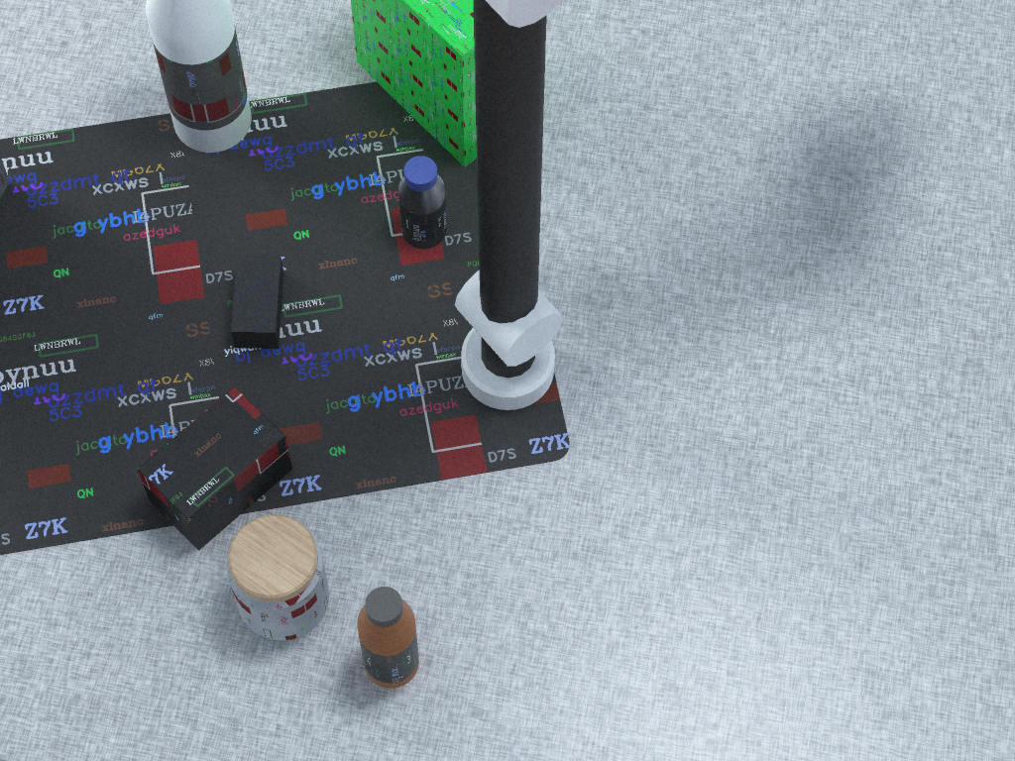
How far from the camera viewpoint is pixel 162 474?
5.989ft

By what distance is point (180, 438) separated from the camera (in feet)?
6.037

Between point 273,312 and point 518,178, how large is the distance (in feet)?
1.368

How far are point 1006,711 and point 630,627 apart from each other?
329mm

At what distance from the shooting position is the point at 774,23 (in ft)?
6.971

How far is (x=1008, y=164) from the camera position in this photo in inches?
80.90

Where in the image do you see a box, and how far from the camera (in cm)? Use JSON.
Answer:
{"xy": [423, 63], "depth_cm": 196.1}

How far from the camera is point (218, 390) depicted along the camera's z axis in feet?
6.373

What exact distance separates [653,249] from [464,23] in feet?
0.948

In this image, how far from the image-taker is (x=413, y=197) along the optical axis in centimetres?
193.3

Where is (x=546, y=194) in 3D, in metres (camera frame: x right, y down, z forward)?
(0.038, -0.179, 2.037)

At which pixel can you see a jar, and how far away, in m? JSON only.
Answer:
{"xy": [278, 577], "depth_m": 1.752}

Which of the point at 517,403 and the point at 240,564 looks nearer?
the point at 240,564

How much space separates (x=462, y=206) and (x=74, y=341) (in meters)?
0.386

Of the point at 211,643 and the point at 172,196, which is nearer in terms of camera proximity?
the point at 211,643

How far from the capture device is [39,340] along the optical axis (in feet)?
6.443

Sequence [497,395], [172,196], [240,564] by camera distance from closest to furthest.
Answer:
[240,564] < [497,395] < [172,196]

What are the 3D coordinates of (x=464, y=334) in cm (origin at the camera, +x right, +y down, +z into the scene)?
(-4.0, -4.3, 196.9)

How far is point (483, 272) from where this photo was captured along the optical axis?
1759mm
